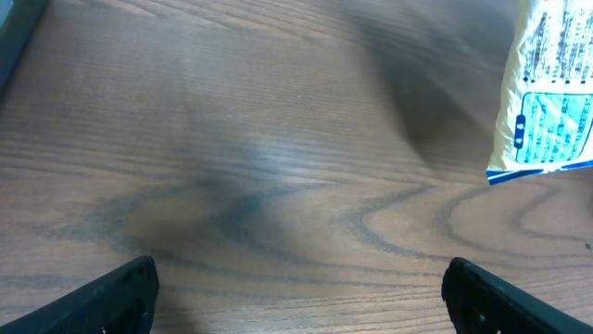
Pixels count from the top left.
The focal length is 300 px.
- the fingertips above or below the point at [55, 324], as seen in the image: Above.
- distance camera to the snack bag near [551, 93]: 20.9 centimetres.
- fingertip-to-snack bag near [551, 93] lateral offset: 17.8 centimetres right.
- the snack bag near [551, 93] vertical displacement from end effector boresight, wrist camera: 2.7 centimetres up.
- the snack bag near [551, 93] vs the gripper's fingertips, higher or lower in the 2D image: Higher.
